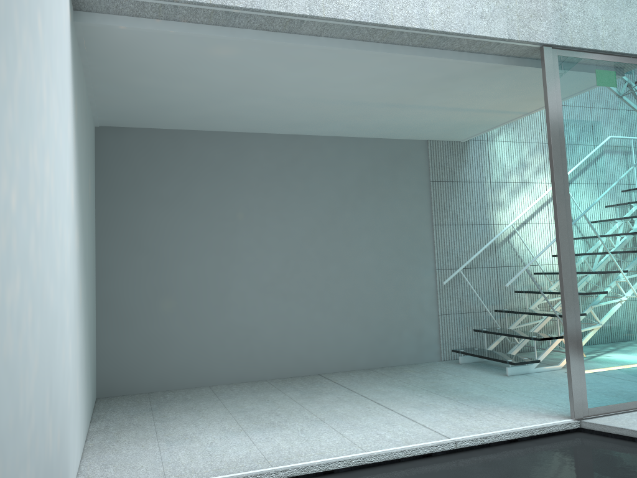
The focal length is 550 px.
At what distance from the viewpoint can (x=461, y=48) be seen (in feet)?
10.1

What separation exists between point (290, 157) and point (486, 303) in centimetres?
226

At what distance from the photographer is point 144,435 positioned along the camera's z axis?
296 cm

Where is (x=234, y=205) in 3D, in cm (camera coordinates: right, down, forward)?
(-67, -11, 444)

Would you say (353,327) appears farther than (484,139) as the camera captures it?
No

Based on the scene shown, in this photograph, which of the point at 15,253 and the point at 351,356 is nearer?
the point at 15,253

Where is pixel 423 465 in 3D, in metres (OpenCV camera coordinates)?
(0.48, 1.11, 2.51)

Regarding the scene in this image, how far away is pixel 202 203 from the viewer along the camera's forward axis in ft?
14.3

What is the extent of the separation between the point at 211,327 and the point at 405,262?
1.77 meters

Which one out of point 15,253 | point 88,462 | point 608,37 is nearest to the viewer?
point 15,253

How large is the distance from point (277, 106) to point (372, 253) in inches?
63.9

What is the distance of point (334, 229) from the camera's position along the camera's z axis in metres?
4.70

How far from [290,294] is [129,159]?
5.40ft

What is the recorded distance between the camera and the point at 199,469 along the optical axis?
2404 millimetres

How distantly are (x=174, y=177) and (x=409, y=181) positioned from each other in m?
2.06

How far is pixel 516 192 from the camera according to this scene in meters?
5.35

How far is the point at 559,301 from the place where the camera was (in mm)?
5128

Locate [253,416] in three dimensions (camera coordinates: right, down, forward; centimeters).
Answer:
(-39, 117, 328)

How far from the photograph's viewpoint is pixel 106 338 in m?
4.02

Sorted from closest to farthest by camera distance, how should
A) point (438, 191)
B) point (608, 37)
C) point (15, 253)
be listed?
point (15, 253) < point (608, 37) < point (438, 191)

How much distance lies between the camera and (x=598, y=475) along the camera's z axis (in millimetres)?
2296

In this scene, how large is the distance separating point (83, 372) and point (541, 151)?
459 centimetres
